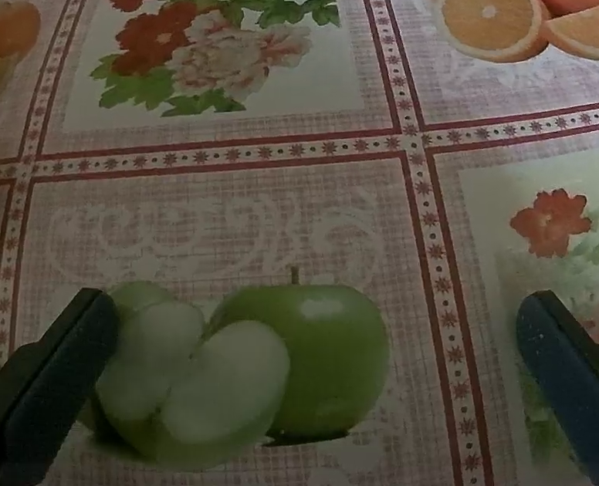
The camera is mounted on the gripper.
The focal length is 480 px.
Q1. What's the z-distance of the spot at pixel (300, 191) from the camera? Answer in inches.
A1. 5.1

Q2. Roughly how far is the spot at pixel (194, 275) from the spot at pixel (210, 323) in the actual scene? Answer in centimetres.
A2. 1.4

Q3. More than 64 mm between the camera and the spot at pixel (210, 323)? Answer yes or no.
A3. Yes

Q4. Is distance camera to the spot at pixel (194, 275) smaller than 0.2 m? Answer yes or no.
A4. Yes

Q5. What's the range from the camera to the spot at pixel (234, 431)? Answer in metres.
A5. 0.107

